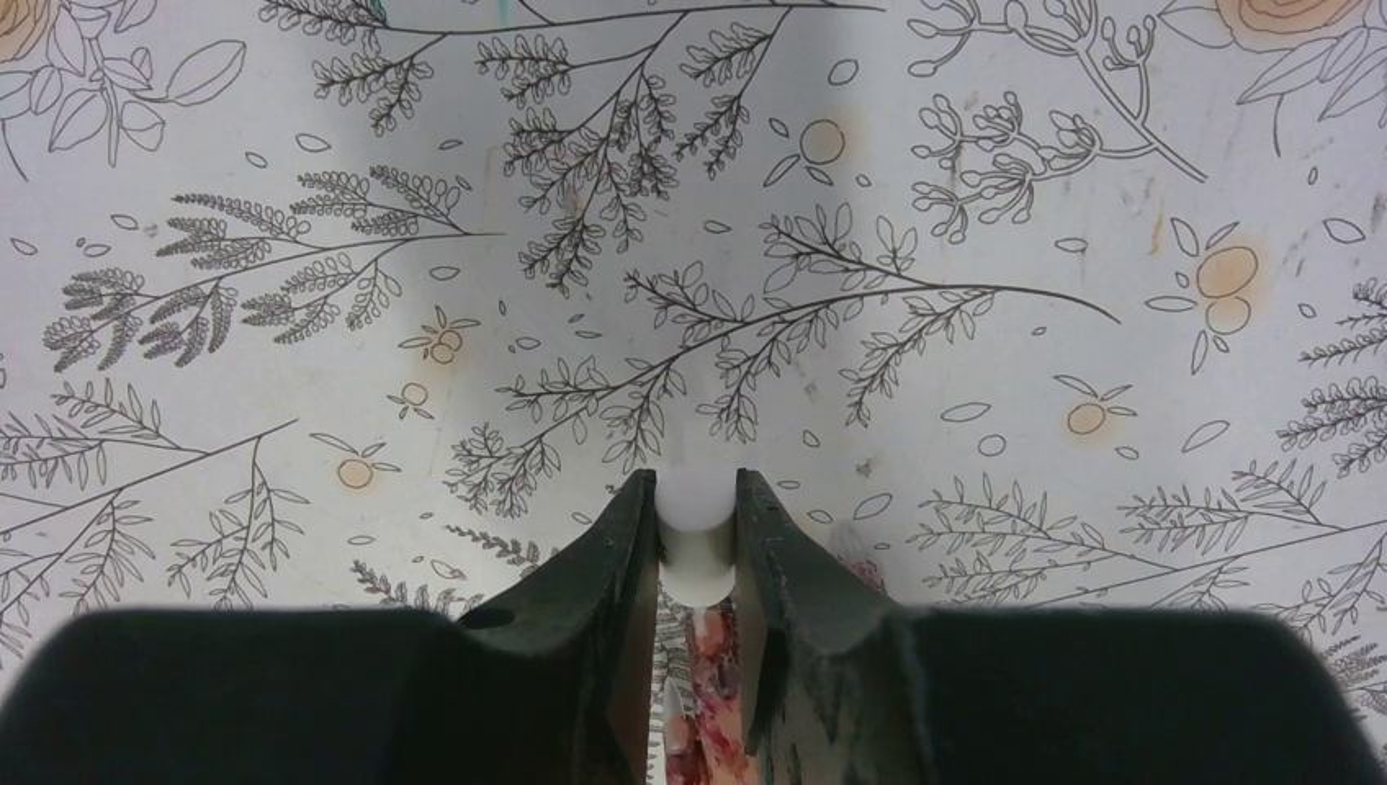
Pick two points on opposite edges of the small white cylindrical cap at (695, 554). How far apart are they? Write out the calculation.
Actual size ≈ 2.7 cm
Edge pixels: (695, 466), (695, 605)
Size in the image = 605 − 466 = 139 px
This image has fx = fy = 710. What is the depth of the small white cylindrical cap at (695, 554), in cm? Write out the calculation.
Distance = focal length × actual size / size in the image = 710 × 2.7 / 139 = 13.8 cm
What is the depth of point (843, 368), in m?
0.162
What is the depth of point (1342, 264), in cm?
15.2
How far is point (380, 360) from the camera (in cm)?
16.3
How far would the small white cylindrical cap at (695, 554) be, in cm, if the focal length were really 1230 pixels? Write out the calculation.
Distance = focal length × actual size / size in the image = 1230 × 2.7 / 139 = 23.9 cm
